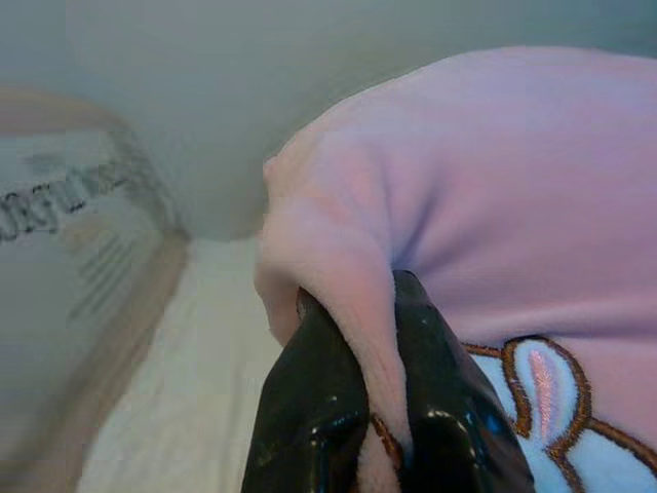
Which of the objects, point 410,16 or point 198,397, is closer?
point 198,397

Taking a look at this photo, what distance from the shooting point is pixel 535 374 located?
8.9 centimetres

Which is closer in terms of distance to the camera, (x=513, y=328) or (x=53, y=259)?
(x=513, y=328)

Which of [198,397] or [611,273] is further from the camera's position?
[198,397]

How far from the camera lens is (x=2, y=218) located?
0.50 meters

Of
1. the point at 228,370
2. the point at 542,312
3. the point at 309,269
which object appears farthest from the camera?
the point at 228,370

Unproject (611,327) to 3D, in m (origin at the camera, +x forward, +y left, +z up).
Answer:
(0.101, -0.068, -0.020)

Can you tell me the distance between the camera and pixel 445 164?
4.31 inches

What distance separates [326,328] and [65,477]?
0.51m

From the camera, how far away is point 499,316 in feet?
0.32

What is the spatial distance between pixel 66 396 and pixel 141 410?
86 mm

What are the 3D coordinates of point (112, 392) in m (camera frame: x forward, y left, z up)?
(0.566, 0.299, -0.200)

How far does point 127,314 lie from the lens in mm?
708

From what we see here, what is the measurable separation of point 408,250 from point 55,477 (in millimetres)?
497

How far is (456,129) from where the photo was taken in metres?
0.12

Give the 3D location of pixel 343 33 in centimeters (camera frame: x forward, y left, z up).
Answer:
(86.9, -2.3, 44.2)

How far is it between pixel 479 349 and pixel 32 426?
500 millimetres

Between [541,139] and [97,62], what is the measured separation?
1.01 metres

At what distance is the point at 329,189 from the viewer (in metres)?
0.10

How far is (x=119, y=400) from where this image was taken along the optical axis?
1.821ft

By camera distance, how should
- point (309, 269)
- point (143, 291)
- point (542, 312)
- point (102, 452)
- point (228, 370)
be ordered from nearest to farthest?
point (309, 269), point (542, 312), point (102, 452), point (228, 370), point (143, 291)

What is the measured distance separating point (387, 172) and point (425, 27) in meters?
0.89

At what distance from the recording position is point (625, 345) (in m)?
0.10
